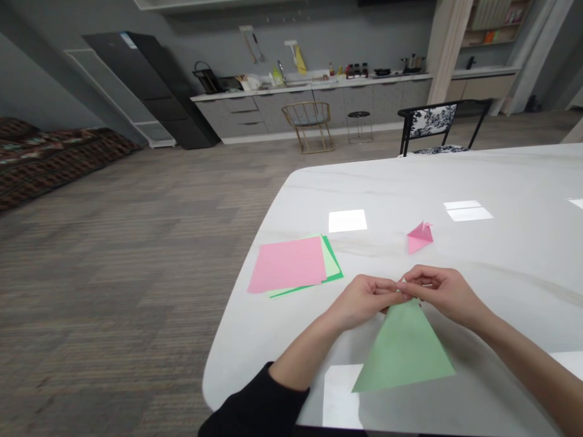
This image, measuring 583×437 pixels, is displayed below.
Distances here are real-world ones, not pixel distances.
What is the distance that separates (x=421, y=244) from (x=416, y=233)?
33 mm

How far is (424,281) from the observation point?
0.272m

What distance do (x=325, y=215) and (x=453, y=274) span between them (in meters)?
0.366

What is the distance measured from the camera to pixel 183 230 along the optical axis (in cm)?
196.0

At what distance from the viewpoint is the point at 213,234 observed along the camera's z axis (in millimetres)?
1823

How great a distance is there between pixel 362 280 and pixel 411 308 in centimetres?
8.2

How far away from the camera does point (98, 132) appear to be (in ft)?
14.157

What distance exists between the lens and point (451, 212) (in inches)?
94.58

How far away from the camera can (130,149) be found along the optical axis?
14.087ft

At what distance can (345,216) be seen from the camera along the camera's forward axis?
0.532 meters

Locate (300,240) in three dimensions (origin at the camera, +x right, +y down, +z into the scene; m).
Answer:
(0.028, 0.071, 0.508)

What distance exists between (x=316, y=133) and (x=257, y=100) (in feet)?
3.825

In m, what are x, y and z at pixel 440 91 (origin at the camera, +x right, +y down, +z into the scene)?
(1.854, -2.161, 2.121)

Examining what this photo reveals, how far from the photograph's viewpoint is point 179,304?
1.357m

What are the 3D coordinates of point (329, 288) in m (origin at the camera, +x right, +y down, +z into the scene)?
(0.074, 0.176, 0.380)

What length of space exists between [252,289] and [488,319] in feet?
1.277

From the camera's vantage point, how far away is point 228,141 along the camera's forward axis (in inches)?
147.57

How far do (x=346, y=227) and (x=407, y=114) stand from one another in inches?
41.99
